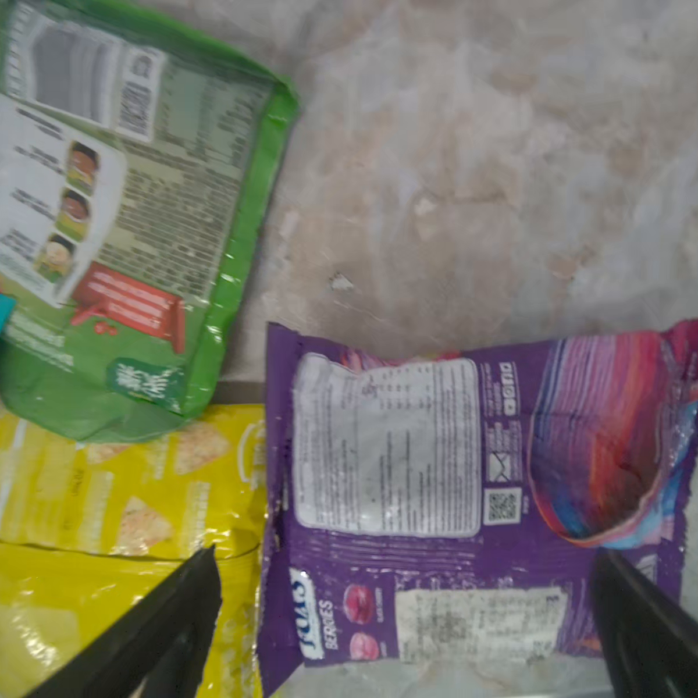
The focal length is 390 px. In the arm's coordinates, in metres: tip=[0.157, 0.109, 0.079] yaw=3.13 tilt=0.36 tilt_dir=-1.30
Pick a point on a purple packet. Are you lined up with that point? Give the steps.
Purple packet: at (457, 471)
Where the gripper would land: (413, 502)
Error right in the picture: about 0.014 m
Error up in the picture: about 0.010 m
Picture right, in the arm's axes = (cos(yaw), sin(yaw)) = (cos(3.13), sin(3.13)) = (-1.000, 0.012)
Picture up, in the arm's axes = (-sin(yaw), cos(yaw)) = (-0.012, -1.000)
Move = error right * picture right + error up * picture up = 0.014 * (-1.000, 0.012) + 0.010 * (-0.012, -1.000) = (-0.014, -0.010) m
New position = tip + move = (0.157, 0.109) + (-0.014, -0.010) = (0.143, 0.099) m
Length of the move = sqrt((-0.014)^2 + (-0.010)^2) = 0.017 m
Lined up (within 0.02 m)? 0.017 < 0.02, so yes
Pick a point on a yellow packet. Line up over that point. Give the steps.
Yellow packet: at (170, 495)
Where the gripper would land: (413, 502)
Error right in the picture: about -0.090 m
Error up in the picture: about -0.006 m
Picture right, in the arm's axes = (cos(yaw), sin(yaw)) = (cos(3.13), sin(3.13)) = (-1.000, 0.012)
Picture up, in the arm's axes = (-sin(yaw), cos(yaw)) = (-0.012, -1.000)
Move = error right * picture right + error up * picture up = -0.090 * (-1.000, 0.012) + (-0.006) * (-0.012, -1.000) = (0.090, 0.005) m
New position = tip + move = (0.157, 0.109) + (0.090, 0.005) = (0.247, 0.114) m
Length of the move = sqrt(0.090^2 + 0.005^2) = 0.090 m
Already lined up (within 0.02 m)? 0.090 >= 0.02, so no
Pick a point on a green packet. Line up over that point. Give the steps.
Green packet: at (139, 122)
Where the gripper would land: (413, 502)
Error right in the picture: about -0.100 m
Error up in the picture: about 0.121 m
Picture right, in the arm's axes = (cos(yaw), sin(yaw)) = (cos(3.13), sin(3.13)) = (-1.000, 0.012)
Picture up, in the arm's axes = (-sin(yaw), cos(yaw)) = (-0.012, -1.000)
Move = error right * picture right + error up * picture up = -0.100 * (-1.000, 0.012) + 0.121 * (-0.012, -1.000) = (0.099, -0.122) m
New position = tip + move = (0.157, 0.109) + (0.099, -0.122) = (0.256, -0.013) m
Length of the move = sqrt(0.099^2 + (-0.122)^2) = 0.157 m
Already lined up (within 0.02 m)? 0.157 >= 0.02, so no
